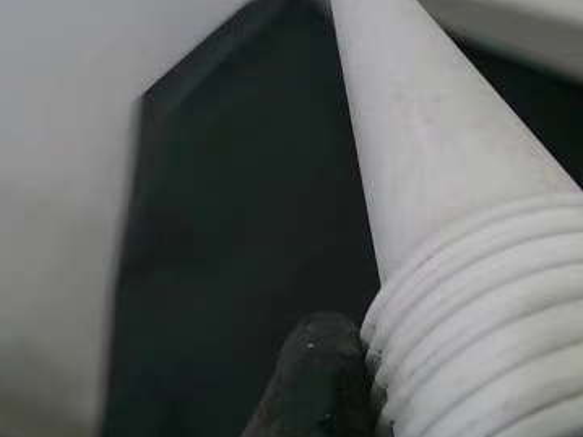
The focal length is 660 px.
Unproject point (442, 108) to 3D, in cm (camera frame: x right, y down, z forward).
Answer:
(2.9, -2.1, 12.8)

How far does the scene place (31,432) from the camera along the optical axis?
92.2 cm

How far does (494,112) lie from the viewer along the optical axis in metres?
0.12

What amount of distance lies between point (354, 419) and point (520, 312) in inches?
0.77

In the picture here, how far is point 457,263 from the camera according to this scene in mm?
72

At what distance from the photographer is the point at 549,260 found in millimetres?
66

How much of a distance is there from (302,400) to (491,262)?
0.081 feet

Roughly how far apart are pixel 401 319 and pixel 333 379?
0.039 feet

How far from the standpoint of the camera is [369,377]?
0.07m

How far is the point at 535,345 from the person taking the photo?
2.34 inches

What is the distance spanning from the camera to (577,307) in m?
0.06

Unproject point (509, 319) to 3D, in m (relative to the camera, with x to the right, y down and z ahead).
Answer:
(0.021, 0.010, 0.063)

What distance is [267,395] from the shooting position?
0.07 metres

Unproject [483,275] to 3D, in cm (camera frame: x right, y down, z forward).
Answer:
(2.0, 0.6, 6.9)

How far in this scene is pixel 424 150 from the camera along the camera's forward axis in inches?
4.61
